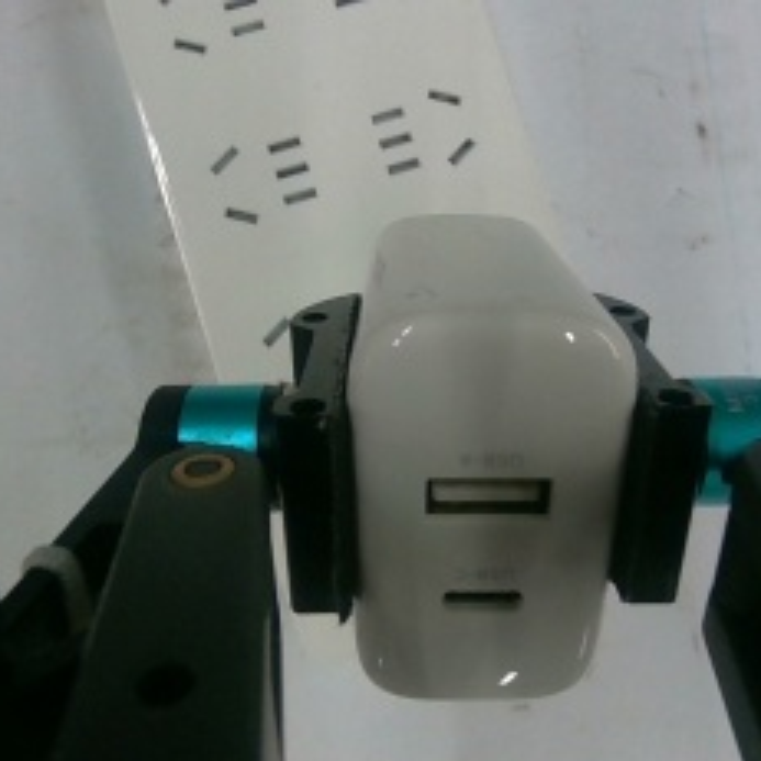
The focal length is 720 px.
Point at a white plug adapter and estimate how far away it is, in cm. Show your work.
Position in the image: (495, 370)
Edge pixels: (357, 456), (624, 456)
Size in the image = 624 − 357 = 267 px
Physical size ≈ 2.9 cm
Distance = focal length × physical size ÷ size in the image = 720 × 2.9 ÷ 267 = 7.8 cm
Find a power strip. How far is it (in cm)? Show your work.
Position in the image: (331, 107)
Edge pixels: (165, 199), (512, 96)
Size in the image = √((512 − 165)² + (199 − 96)²) = 362 px
Physical size ≈ 8.5 cm
Distance = focal length × physical size ÷ size in the image = 720 × 8.5 ÷ 362 = 16.9 cm
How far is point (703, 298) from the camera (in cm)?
20.1
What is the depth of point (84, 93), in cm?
19.4
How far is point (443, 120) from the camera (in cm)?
16.9
